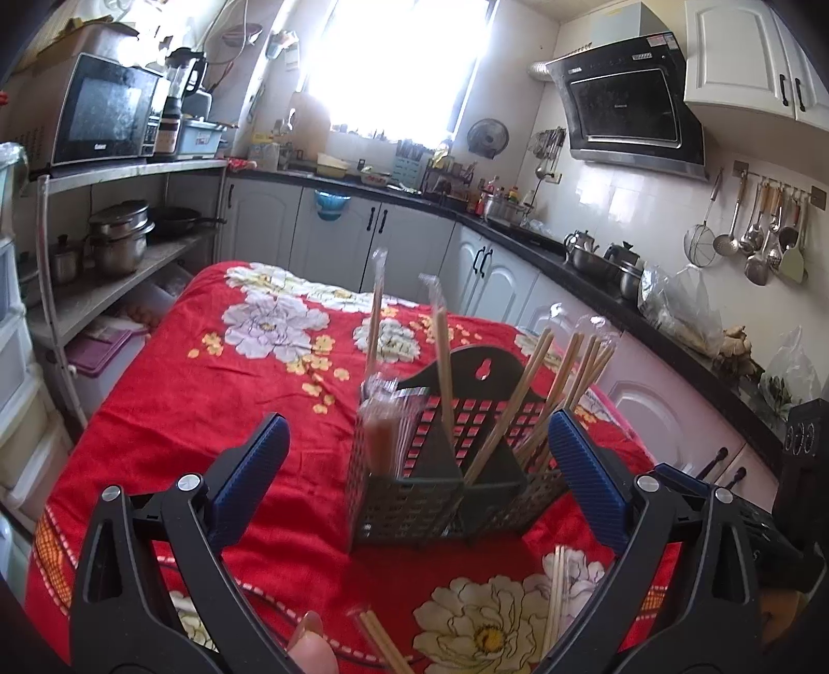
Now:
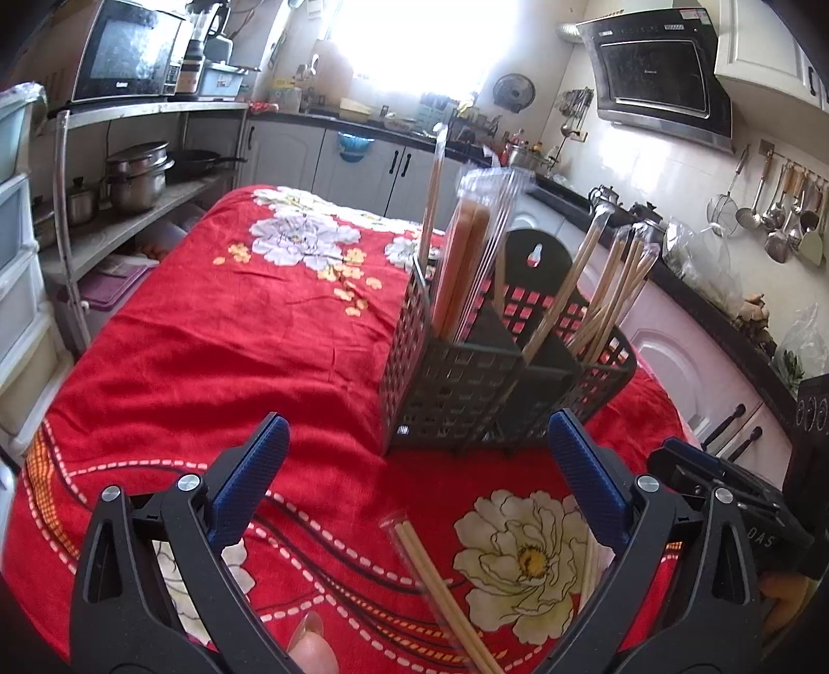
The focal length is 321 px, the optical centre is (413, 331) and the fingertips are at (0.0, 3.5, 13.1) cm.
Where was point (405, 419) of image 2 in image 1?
[364, 525]
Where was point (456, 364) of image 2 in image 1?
[400, 492]
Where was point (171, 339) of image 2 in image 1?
[152, 443]
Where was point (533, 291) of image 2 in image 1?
[485, 399]
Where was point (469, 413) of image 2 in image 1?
[422, 521]
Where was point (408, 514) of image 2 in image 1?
[371, 604]
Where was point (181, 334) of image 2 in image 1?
[161, 438]
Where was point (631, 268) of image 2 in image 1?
[588, 364]
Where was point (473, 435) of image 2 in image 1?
[430, 534]
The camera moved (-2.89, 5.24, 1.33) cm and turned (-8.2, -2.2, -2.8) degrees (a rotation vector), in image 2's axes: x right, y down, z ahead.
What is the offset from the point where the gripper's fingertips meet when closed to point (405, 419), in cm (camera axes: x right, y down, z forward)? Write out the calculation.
Same point in image 1: (364, 525)
Lens distortion: too large to triangulate
Depth by eye ~ 20.2 cm
Right of the camera ~ -0.5 cm
Down from the camera ~ 5.7 cm
Offset = (right, down, depth) - fingertips = (-0.5, 5.7, 20.2) - (0.0, 3.5, 13.1) = (-0.5, 2.2, 7.1) cm
Between the fingers? no
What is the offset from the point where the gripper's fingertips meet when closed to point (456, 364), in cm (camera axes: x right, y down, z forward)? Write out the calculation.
Same point in image 1: (400, 492)
Lens distortion: too large to triangulate
Depth by eye ~ 17.3 cm
Right of the camera = (x - centre x) * depth / focal length = (456 - 413) * 17.3 / 321 = 2.3 cm
Down from the camera = (y - centre y) * depth / focal length = (364 - 331) * 17.3 / 321 = 1.8 cm
Offset = (right, down, depth) - fingertips = (2.3, 1.8, 17.3) - (0.0, 3.5, 13.1) = (2.3, -1.7, 4.2) cm
Between the fingers? no
